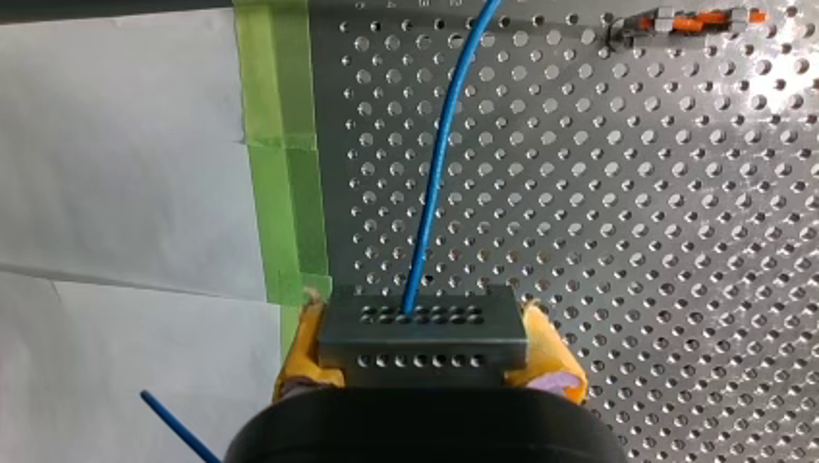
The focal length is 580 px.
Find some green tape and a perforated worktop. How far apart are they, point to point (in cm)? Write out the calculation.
Green tape: pixel (290, 174), depth ≈ 40.6 cm
Perforated worktop: pixel (626, 240), depth ≈ 38.3 cm
Offset across the image ≈ 23.1 cm
Depth offset = 40.6 - 38.3 = 2.3 cm
Total distance = sqrt(offset across the image^2 + depth offset^2) = sqrt(23.1^2 + 2.3^2) = 23.2 cm
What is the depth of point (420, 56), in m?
0.369
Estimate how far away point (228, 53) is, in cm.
38.9
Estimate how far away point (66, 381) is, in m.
0.508
